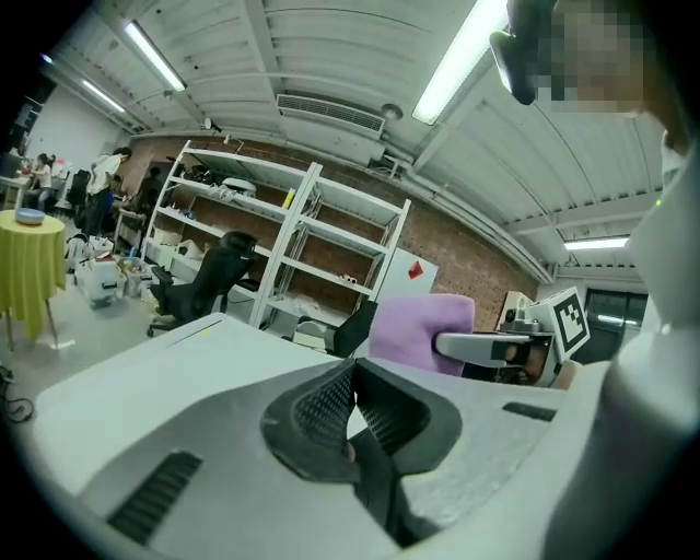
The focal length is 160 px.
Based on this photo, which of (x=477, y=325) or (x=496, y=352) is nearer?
(x=496, y=352)

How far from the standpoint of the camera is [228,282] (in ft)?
3.57

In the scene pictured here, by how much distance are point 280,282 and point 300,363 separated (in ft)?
5.73

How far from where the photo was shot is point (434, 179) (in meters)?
2.19

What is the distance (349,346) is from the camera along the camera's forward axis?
1.01 metres

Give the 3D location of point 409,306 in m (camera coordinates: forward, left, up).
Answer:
(0.196, -0.071, -0.036)

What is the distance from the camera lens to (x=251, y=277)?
6.562 feet

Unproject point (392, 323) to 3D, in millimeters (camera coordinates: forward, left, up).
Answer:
(193, -49, -55)

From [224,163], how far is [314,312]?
223.0 cm

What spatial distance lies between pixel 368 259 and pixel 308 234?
2.794 feet

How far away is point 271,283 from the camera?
1.48 meters

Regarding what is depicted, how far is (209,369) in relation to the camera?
0.28m

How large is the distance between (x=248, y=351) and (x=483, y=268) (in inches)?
129.39

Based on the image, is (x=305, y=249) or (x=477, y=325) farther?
(x=477, y=325)

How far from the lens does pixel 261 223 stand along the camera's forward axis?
6.734ft

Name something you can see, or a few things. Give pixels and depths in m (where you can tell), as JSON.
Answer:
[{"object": "office chair", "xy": [209, 279], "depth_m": 0.895}, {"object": "yellow-covered round table", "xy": [28, 263]}]

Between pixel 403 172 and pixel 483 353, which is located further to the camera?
pixel 403 172

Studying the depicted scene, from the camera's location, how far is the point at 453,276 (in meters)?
2.36
